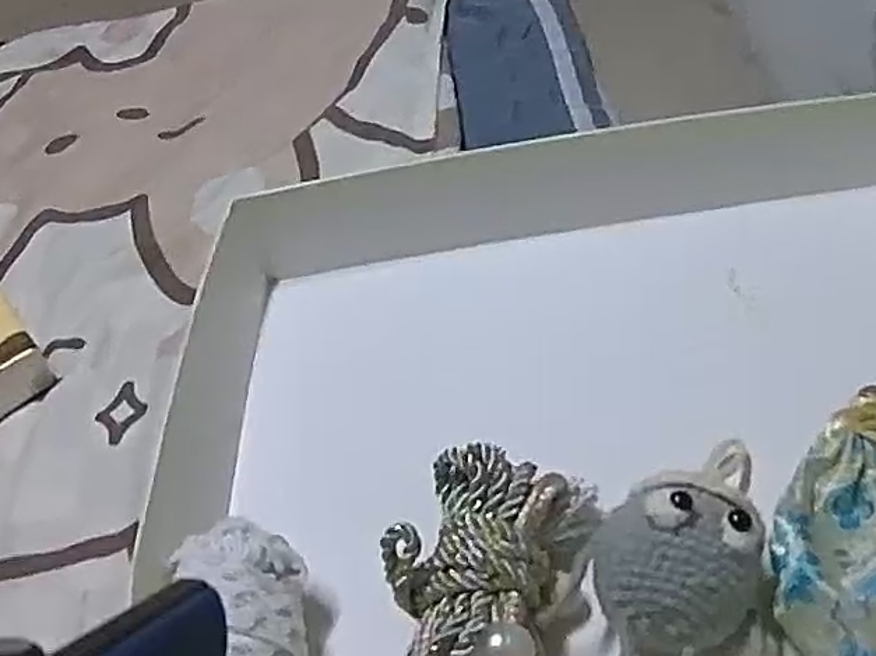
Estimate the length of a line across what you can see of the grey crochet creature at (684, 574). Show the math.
True size ≈ 5.1 cm
Endpoints: (595, 588), (765, 562)
Size in the image = sqrt((765 - 595)^2 + (588 - 562)^2) = 172 px
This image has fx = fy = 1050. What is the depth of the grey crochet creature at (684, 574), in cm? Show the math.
Depth = focal length * true size / size in the image = 1050 * 5.1 / 172 = 31.1 cm
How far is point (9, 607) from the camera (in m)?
0.36
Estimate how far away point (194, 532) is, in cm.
36.2
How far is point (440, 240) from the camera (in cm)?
48.8
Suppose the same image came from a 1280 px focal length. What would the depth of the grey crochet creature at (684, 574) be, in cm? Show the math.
Depth = focal length * true size / size in the image = 1280 * 5.1 / 172 = 38.0 cm
